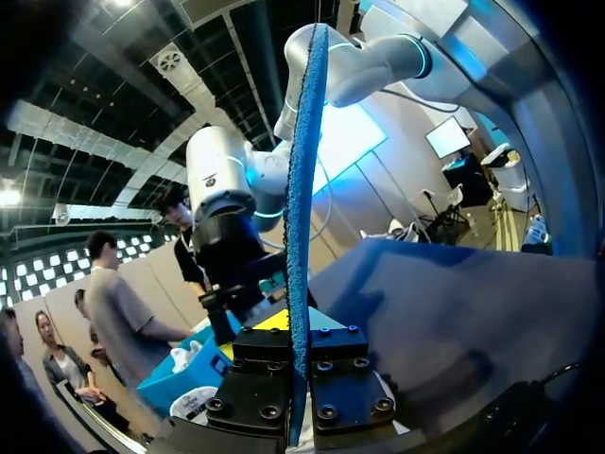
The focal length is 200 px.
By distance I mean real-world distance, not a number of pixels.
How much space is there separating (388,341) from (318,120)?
1.117 feet

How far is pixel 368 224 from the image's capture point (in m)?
2.100

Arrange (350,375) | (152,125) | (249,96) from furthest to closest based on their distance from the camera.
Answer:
(249,96), (152,125), (350,375)

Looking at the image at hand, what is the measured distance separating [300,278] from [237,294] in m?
0.189

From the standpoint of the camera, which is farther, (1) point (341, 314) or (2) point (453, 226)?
(2) point (453, 226)

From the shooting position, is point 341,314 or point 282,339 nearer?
point 282,339

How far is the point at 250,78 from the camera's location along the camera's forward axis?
11.961 feet

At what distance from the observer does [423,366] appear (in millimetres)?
181

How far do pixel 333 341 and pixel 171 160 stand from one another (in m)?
5.699

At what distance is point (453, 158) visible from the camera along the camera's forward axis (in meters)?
1.848

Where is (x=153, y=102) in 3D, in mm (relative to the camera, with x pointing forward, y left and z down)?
(2539, 2943, -2579)

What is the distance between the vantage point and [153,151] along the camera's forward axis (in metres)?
3.479

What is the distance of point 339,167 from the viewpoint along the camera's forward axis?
1766mm

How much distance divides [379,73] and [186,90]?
4.433 meters

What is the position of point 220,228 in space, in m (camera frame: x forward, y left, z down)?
(0.171, 0.073, -0.003)

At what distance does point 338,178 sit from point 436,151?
1.374m

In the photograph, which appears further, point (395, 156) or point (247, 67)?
point (247, 67)

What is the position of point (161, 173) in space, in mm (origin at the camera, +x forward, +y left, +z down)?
(4218, 3712, -1544)

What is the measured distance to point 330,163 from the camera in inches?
70.11

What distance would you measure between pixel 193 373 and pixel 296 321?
0.436 metres

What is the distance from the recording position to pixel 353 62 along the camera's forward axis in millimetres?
236

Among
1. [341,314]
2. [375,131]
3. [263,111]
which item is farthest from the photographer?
[263,111]

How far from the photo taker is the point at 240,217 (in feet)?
0.620
